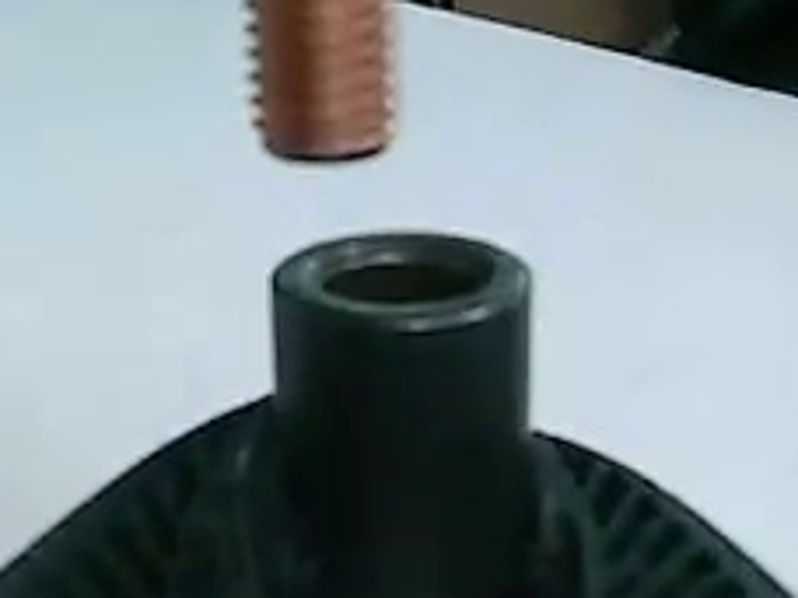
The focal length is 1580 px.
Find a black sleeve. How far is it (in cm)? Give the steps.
Position in the image: (400, 480)
Edges: (285, 498), (537, 498)
Size in pixels = 537 - 285 = 252 px
Physical size ≈ 2.0 cm
Depth = focal length · physical size / size in pixels = 1580 · 2.0 / 252 = 12.5 cm
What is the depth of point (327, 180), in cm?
41.7
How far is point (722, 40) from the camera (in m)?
0.770
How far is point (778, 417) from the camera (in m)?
0.332
